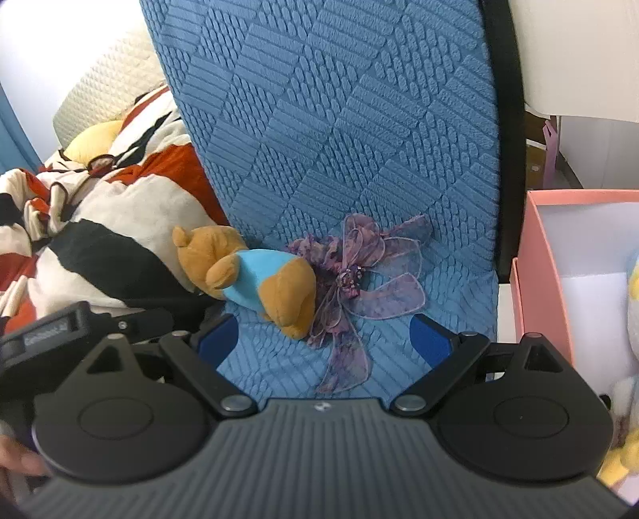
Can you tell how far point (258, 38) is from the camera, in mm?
212 millimeters
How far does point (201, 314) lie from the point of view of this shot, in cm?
35.9 centimeters
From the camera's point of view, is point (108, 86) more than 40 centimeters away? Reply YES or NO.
YES
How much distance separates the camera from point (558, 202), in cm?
18.3 centimeters
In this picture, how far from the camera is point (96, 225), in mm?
358 millimeters
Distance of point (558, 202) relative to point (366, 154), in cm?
18.2 centimeters
